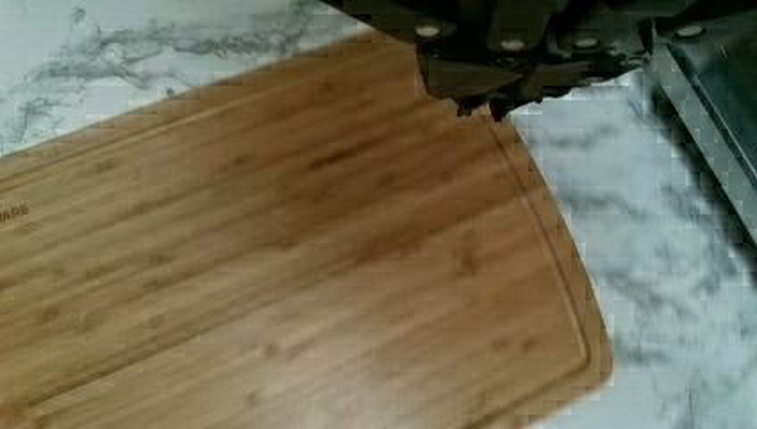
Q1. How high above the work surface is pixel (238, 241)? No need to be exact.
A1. approx. 17 millimetres

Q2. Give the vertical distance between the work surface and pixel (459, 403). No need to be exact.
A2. approx. 16 millimetres

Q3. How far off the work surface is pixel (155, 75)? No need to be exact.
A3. approx. 0 millimetres

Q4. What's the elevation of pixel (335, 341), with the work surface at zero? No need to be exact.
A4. approx. 17 millimetres

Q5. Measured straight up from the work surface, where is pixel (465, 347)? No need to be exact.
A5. approx. 17 millimetres

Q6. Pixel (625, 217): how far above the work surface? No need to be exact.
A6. approx. 0 millimetres

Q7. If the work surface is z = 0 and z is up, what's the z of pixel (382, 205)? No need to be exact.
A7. approx. 18 millimetres

